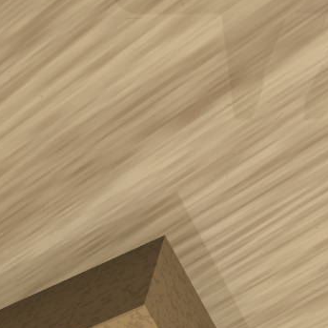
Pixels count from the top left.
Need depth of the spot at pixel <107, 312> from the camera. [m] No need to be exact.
0.19 metres
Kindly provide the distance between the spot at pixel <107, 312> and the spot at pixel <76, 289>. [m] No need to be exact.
0.05 metres
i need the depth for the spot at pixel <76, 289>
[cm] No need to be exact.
24 centimetres
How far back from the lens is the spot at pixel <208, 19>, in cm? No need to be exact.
22 centimetres
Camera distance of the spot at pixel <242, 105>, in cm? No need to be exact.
23 centimetres
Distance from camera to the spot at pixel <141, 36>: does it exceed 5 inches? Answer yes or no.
yes
